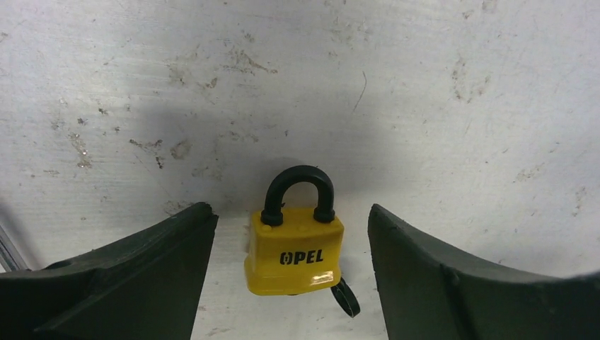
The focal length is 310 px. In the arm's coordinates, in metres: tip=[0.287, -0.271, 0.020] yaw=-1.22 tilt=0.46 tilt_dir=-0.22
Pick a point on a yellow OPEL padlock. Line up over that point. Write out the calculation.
Yellow OPEL padlock: at (296, 234)
Going straight down, the gripper lands at: (287, 208)
Offset right in the picture ≈ 0.001 m
Offset up in the picture ≈ -0.004 m
Picture right, in the arm's axes = (cos(yaw), sin(yaw)) = (cos(-1.22), sin(-1.22)) = (0.344, -0.939)
Picture up, in the arm's axes = (-sin(yaw), cos(yaw)) = (0.939, 0.344)
Move = offset right × picture right + offset up × picture up = 0.001 × (0.344, -0.939) + (-0.004) × (0.939, 0.344) = (-0.003, -0.002) m
Goal = tip + move = (0.287, -0.271) + (-0.003, -0.002) = (0.284, -0.273) m
Length of the move = √((-0.003)² + (-0.002)²) = 0.004 m
Already lined up (within 0.02 m)? 0.004 < 0.02, so yes
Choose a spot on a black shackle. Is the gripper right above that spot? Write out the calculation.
Black shackle: at (301, 173)
Going straight down, the gripper lands at: (287, 208)
Offset right in the picture ≈ 0.007 m
Offset up in the picture ≈ 0.019 m
Picture right, in the arm's axes = (cos(yaw), sin(yaw)) = (cos(-1.22), sin(-1.22)) = (0.344, -0.939)
Picture up, in the arm's axes = (-sin(yaw), cos(yaw)) = (0.939, 0.344)
Move = offset right × picture right + offset up × picture up = 0.007 × (0.344, -0.939) + 0.019 × (0.939, 0.344) = (0.020, 0.000) m
Goal = tip + move = (0.287, -0.271) + (0.020, 0.000) = (0.307, -0.271) m
Length of the move = √(0.020² + 0.000²) = 0.02000 m
Lined up (within 0.02 m)? 0.02000 ≥ 0.02, so no
